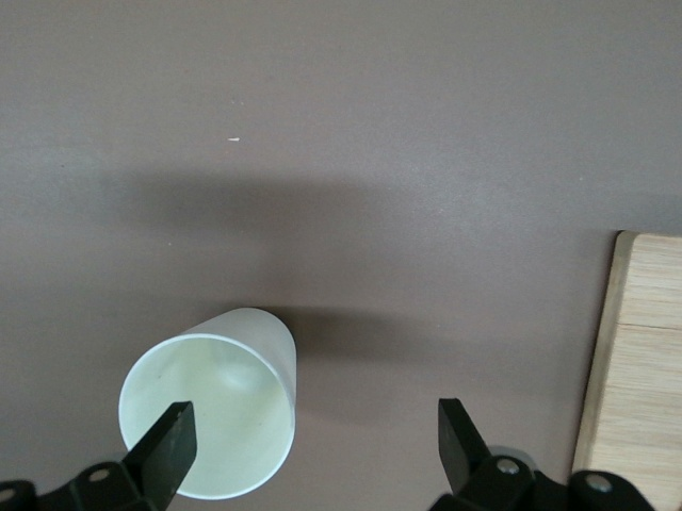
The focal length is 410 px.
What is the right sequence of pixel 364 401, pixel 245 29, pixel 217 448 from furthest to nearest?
pixel 364 401 → pixel 245 29 → pixel 217 448

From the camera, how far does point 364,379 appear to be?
25.3cm

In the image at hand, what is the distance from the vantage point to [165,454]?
0.409 feet

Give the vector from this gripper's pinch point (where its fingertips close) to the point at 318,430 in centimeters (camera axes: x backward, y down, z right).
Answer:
(-9.5, 5.0, -0.5)

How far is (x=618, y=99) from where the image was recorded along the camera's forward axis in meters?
0.228

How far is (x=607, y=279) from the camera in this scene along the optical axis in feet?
0.791

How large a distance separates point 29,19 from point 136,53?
0.203ft

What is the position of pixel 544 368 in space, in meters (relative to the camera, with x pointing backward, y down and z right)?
(-0.250, 0.068, 0.122)

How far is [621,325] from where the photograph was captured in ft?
0.752

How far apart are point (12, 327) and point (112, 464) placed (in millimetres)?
206

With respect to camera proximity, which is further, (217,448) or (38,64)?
(38,64)

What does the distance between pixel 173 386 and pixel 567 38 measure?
0.928ft

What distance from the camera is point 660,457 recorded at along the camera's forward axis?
240 mm

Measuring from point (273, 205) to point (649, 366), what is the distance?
0.768ft

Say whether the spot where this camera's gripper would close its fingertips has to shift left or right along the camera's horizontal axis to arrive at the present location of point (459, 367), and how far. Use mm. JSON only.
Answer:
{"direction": "right", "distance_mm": 82}

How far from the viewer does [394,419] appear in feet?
0.842

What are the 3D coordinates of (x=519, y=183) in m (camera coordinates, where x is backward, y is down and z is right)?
(-0.236, -0.042, 0.101)

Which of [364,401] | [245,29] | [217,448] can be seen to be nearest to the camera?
[217,448]

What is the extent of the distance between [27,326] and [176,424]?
188 mm

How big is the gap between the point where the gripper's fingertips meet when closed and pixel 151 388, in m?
0.087

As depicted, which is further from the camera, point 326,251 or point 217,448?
point 326,251

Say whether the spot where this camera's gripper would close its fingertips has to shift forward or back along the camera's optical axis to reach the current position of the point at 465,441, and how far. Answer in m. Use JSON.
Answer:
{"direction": "back", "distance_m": 0.046}

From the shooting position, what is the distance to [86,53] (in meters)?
0.231

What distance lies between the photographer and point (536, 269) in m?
0.242

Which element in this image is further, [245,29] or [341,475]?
[341,475]

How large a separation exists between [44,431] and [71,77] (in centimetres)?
22.0

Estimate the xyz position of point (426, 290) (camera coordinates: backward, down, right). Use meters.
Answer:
(-0.245, 0.020, 0.049)
